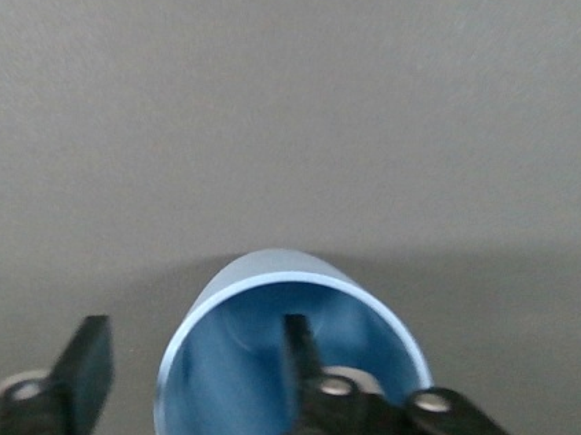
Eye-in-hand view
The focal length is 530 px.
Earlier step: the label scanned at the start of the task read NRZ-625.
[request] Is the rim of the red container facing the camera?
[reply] The container is blue, not red.
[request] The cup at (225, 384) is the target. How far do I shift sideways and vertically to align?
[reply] 0.009m right, 0.023m down
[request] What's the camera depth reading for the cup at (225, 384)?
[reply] 0.197m
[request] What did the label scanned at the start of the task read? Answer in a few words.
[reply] It read NRZ-625.
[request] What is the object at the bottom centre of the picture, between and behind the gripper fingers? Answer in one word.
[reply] Cup
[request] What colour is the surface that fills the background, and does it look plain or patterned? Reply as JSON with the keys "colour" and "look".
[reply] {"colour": "grey", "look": "plain"}
